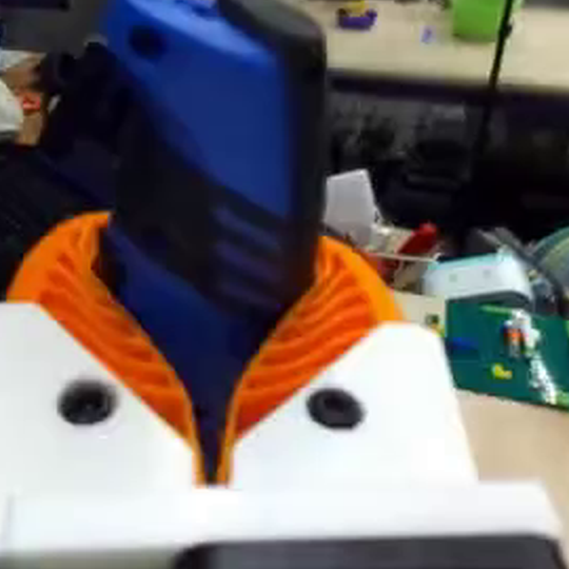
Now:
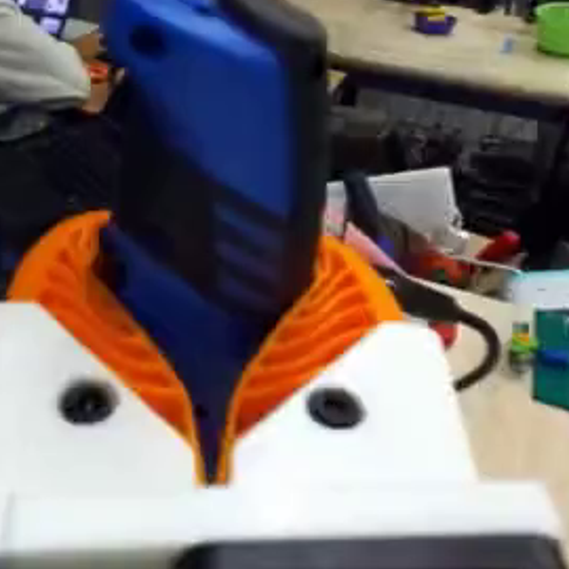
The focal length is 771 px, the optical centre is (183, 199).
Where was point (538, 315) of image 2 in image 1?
[449, 303]
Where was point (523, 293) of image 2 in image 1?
[438, 284]
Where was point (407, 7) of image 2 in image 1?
[331, 3]
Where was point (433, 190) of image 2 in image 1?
[351, 192]
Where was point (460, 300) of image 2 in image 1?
hidden
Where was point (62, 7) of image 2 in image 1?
out of view
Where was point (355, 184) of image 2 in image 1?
hidden
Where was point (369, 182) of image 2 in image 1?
hidden
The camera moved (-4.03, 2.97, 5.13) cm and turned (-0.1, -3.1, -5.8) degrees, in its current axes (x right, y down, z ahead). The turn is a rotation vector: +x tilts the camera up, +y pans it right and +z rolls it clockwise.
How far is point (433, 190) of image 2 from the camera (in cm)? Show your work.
In image 1: (351, 192)
Lens distortion: small
With the camera's turn undone = (351, 192) rotated by (0.1, 3.1, 5.8) degrees = (395, 210)
Parallax in x = 395 − 433 = -38 px
Pixels from centre = 395 − 183 = 212 px
Depth = (focal length × move right − pixels from centre × move ahead) ÷ parallax = (771 × (-4.03) − 212 × 5.13) ÷ (-38) = (-3107.13 − 1087.56) ÷ (-38) = -4194.69 ÷ (-38) = 110.4 cm
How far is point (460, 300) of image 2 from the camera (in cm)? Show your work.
In image 1: hidden, so can't triangulate
Depth by eye ≈ 85.6 cm
